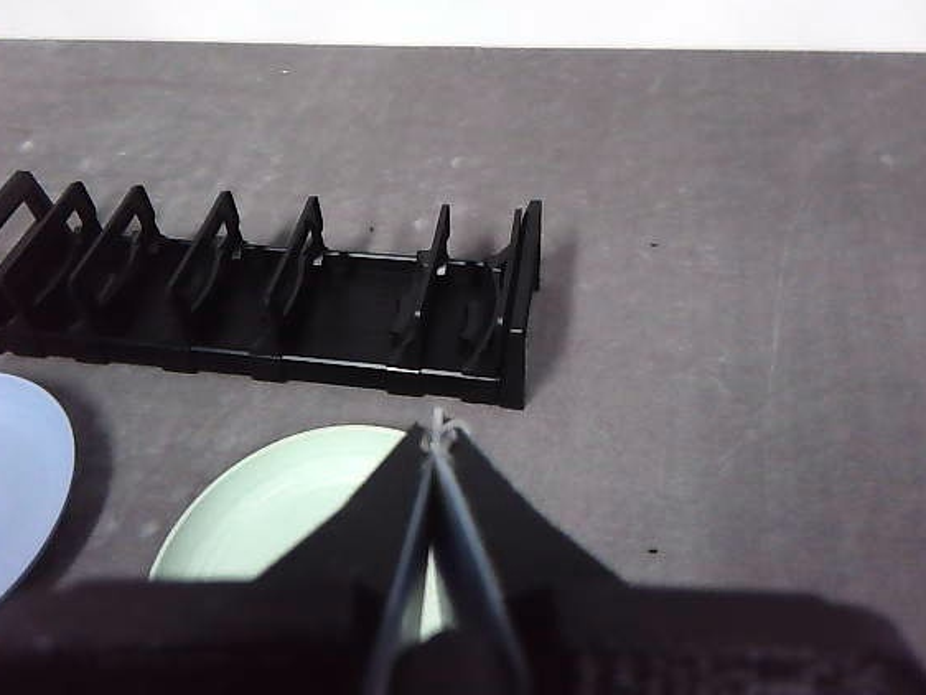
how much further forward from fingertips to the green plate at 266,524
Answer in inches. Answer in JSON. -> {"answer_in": 9.8}
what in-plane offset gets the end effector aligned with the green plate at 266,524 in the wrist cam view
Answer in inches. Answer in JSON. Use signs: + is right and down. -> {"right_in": -4.1, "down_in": 8.5}
